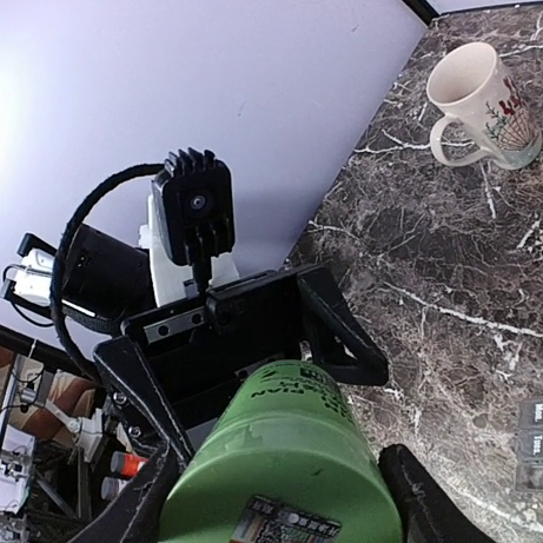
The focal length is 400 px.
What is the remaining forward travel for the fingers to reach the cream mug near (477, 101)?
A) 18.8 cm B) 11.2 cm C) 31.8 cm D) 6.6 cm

C)

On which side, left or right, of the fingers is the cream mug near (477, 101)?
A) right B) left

A)

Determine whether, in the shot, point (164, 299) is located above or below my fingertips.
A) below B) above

B)

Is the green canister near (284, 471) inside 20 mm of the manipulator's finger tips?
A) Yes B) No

B)

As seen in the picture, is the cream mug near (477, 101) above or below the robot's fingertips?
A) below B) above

B)

